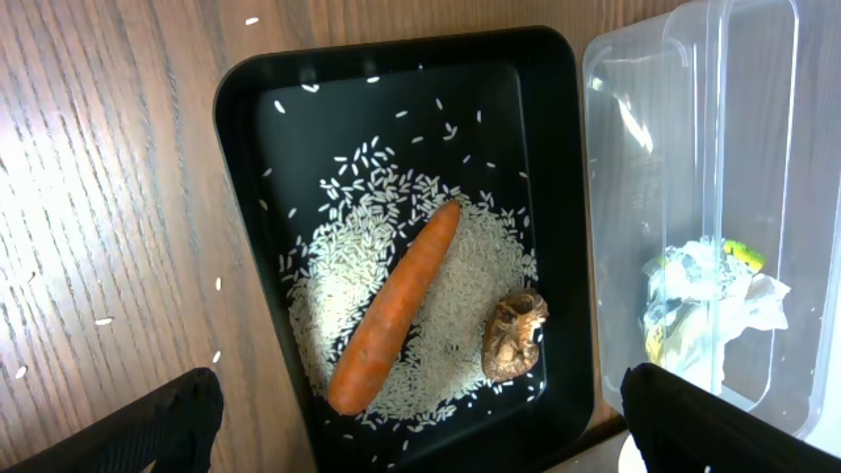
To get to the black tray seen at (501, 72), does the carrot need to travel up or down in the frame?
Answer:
up
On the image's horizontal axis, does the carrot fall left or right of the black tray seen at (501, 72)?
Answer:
left
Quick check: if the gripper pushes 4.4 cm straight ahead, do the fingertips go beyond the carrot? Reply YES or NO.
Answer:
NO
